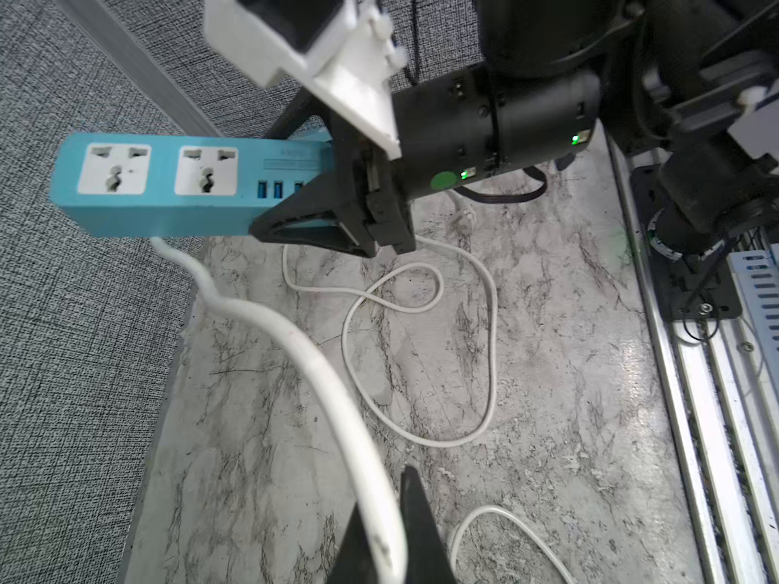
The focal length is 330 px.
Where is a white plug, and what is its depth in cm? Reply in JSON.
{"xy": [116, 167], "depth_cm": 18.0}
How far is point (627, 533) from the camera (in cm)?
32.8
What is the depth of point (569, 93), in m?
0.15
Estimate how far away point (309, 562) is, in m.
0.40
